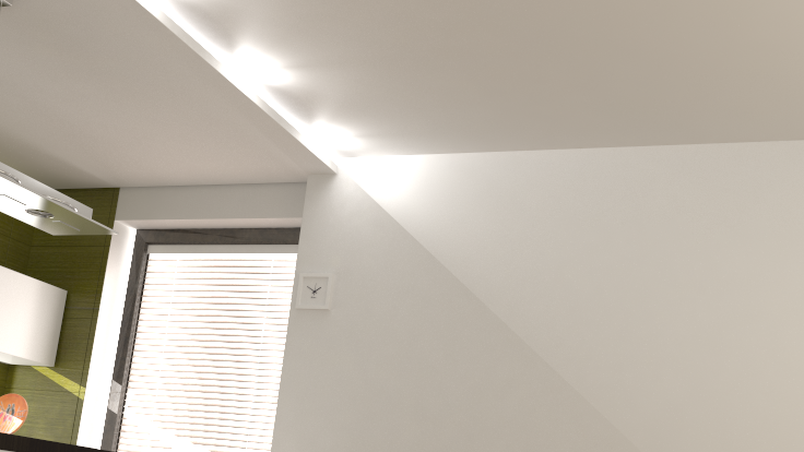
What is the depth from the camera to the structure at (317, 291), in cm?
473.7
